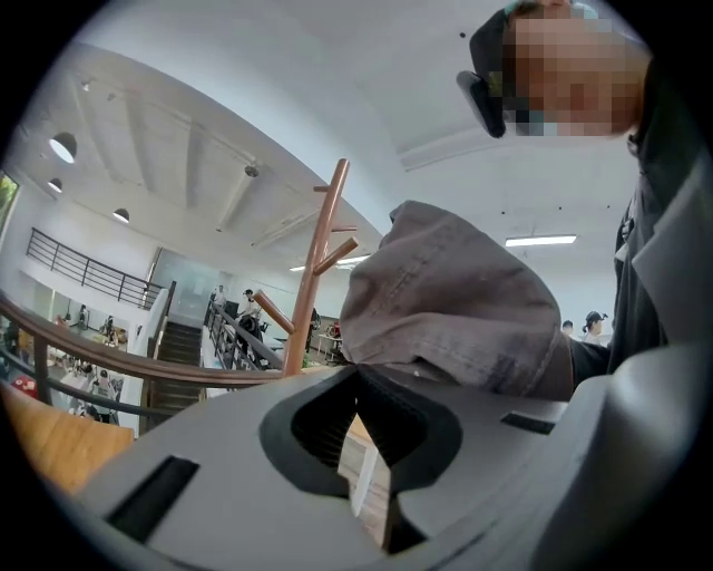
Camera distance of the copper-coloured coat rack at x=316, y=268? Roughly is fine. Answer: 29 centimeters
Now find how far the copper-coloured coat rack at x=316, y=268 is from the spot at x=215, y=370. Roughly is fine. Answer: 75 centimeters
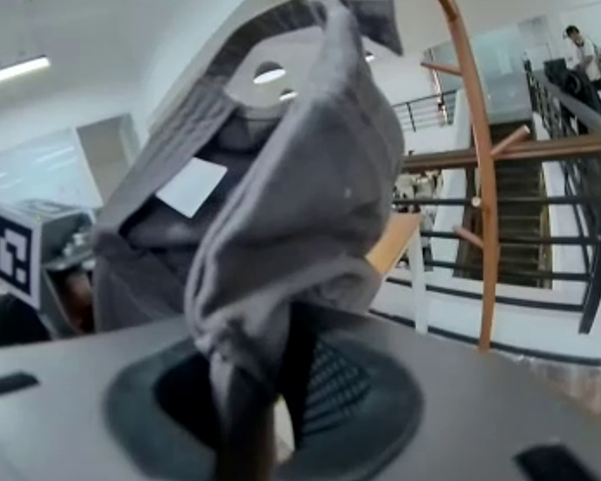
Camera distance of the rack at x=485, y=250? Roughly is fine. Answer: 55 centimeters
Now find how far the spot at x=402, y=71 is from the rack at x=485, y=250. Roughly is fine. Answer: 698 centimeters
